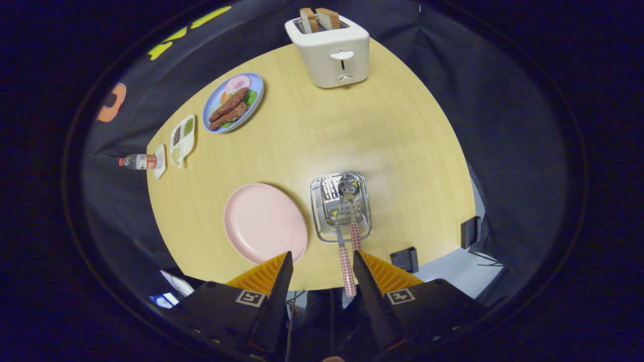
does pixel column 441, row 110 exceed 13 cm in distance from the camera yep
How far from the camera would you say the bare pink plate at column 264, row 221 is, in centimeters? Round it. around 33 cm
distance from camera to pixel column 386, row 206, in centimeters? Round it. around 31 cm
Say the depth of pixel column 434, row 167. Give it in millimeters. around 292 mm
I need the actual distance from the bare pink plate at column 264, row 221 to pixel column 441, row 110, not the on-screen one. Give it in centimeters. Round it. around 52 cm
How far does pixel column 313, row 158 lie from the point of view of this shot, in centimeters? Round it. around 32 cm
